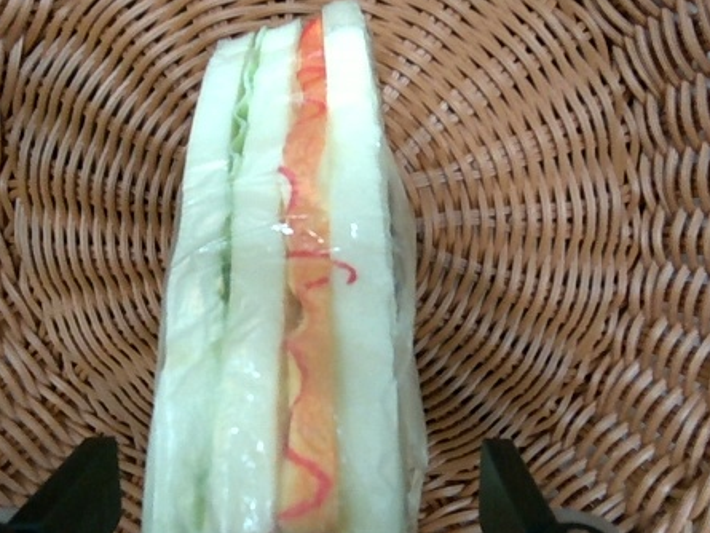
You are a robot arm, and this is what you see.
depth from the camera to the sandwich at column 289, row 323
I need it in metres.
About 0.126 m from the camera.

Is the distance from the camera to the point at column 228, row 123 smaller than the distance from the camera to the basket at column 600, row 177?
Yes.

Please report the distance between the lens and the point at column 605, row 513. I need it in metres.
0.195 m.

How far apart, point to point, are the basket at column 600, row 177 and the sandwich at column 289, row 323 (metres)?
It's about 0.123 m.

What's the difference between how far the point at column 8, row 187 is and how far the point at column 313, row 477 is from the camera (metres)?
The point at column 8, row 187 sits 0.104 m further back.

